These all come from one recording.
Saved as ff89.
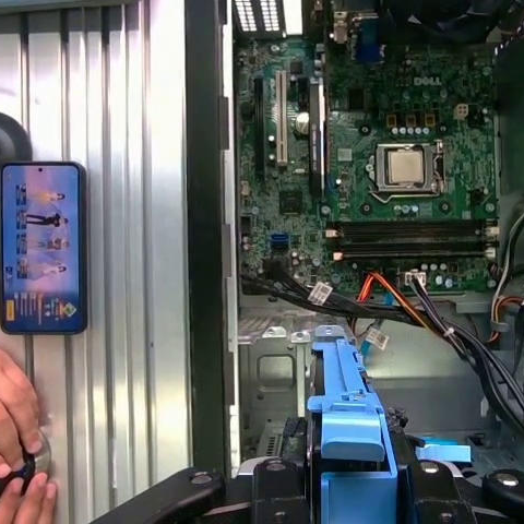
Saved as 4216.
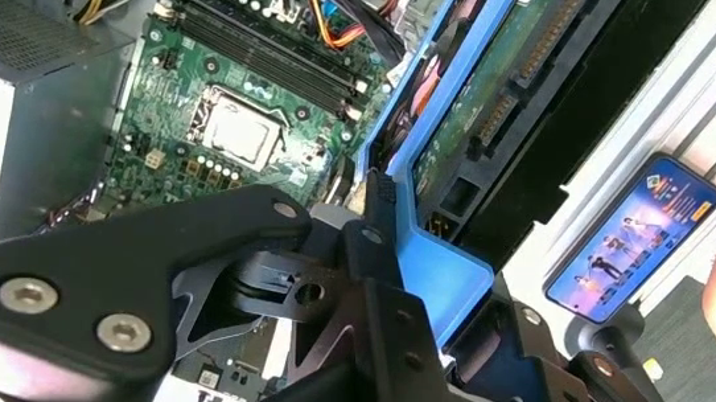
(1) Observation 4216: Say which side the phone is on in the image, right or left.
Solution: right
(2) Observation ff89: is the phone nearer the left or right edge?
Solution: left
